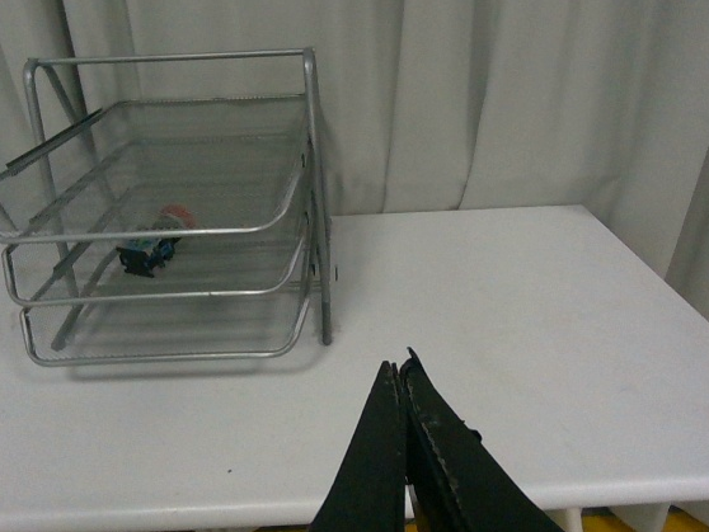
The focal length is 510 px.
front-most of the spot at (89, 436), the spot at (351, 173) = The spot at (89, 436).
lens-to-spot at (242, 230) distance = 14.8 inches.
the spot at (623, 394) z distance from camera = 17.6 inches.
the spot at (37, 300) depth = 16.1 inches.
